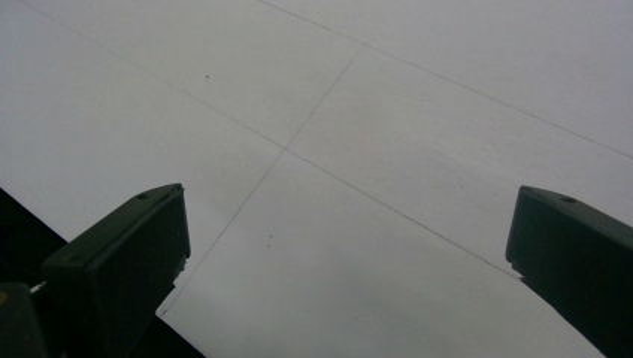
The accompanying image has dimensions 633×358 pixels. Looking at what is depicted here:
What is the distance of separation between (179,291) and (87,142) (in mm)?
116

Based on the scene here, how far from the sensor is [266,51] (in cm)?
22.2

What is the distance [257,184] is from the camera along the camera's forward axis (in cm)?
18.5

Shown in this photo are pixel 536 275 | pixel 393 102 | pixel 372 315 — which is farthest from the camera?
pixel 393 102

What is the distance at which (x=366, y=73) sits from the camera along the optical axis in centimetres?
21.0

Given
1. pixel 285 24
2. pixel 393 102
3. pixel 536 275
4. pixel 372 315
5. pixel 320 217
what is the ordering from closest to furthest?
pixel 536 275 < pixel 372 315 < pixel 320 217 < pixel 393 102 < pixel 285 24

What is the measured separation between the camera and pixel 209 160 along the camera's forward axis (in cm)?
19.3

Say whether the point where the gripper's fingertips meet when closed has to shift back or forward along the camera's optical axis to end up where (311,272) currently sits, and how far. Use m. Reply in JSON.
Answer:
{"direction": "forward", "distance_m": 0.052}

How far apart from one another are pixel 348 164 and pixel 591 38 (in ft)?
0.60

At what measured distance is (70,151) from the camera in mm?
201

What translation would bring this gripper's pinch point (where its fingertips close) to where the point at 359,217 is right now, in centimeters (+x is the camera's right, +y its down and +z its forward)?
(1.4, 1.4, 6.2)

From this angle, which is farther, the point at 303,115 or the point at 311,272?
the point at 303,115

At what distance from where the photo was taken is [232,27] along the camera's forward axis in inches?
9.15

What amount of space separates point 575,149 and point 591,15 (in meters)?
0.11

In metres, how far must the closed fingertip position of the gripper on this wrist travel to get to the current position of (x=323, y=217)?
0.07

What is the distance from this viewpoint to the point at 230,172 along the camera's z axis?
0.19 meters

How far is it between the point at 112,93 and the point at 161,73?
0.04 m

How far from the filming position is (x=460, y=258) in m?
0.16

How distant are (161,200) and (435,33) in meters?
0.21

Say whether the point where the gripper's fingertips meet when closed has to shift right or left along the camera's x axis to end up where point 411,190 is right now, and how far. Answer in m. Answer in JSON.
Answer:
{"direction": "right", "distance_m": 0.043}

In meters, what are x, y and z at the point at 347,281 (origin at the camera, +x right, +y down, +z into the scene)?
(0.016, 0.051, 0.162)

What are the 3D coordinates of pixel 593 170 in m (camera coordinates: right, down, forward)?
(0.151, -0.004, 0.175)

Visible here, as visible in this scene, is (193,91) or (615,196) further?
(193,91)

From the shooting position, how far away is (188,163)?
0.19 metres

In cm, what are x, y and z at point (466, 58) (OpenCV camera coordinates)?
(9.8, -7.8, 21.0)

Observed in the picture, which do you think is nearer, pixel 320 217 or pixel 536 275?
pixel 536 275
